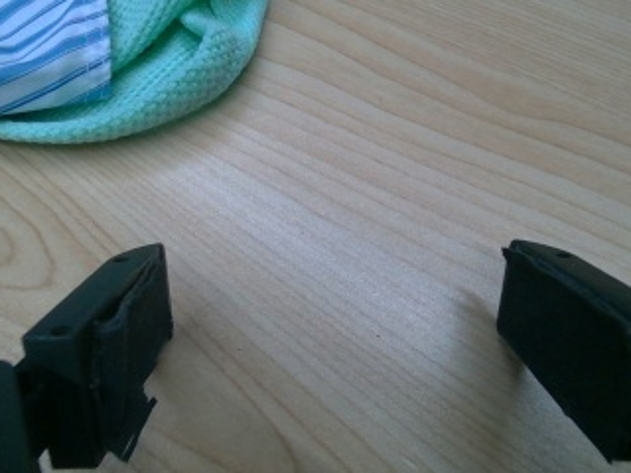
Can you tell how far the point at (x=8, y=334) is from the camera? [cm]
9.9 cm
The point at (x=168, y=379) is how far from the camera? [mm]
97 mm
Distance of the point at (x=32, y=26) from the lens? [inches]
5.1 in
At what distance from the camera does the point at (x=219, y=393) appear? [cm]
9.5 cm
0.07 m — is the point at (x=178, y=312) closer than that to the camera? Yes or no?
no
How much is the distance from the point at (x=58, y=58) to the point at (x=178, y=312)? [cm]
8.4 cm
